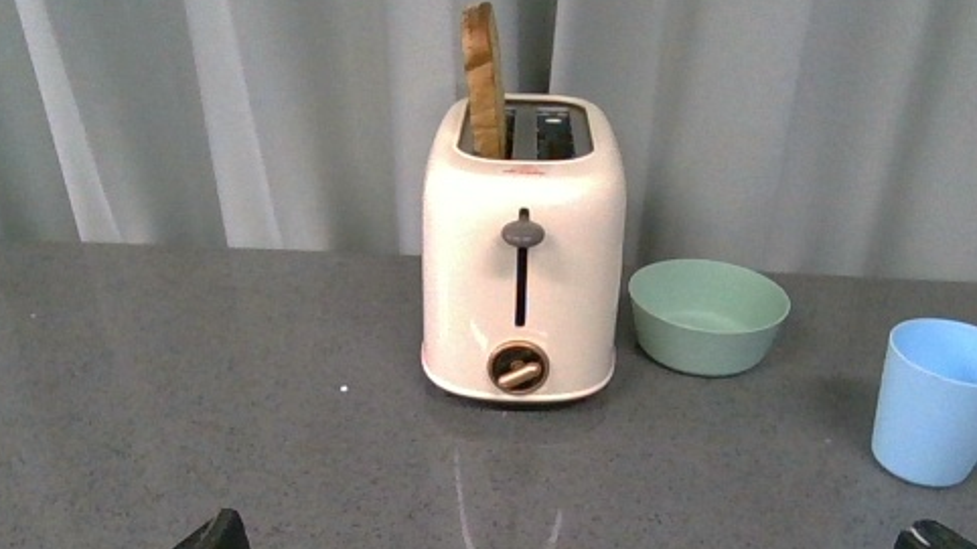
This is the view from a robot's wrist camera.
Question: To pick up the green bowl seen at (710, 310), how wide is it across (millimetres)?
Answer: 115 mm

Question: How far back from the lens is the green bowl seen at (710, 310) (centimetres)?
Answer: 66.4 cm

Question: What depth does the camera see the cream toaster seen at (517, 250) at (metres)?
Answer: 0.477 m

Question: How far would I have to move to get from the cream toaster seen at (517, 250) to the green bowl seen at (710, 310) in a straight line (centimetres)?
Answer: 24.9 cm

